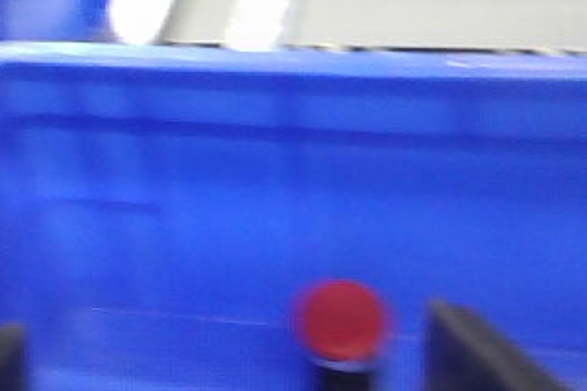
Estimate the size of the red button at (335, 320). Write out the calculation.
True span ≈ 3.7 cm
Opposite edges: (296, 320), (388, 320)
Apparent span = 388 − 296 = 92 px
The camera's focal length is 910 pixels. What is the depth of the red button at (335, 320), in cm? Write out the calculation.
Depth = focal length × true span ÷ apparent span = 910 × 3.7 ÷ 92 = 36.6 cm
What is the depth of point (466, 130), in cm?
36.2
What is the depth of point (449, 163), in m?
0.373
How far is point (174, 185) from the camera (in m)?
0.416
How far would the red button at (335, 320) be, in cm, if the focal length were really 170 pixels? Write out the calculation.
Depth = focal length × true span ÷ apparent span = 170 × 3.7 ÷ 92 = 6.8 cm
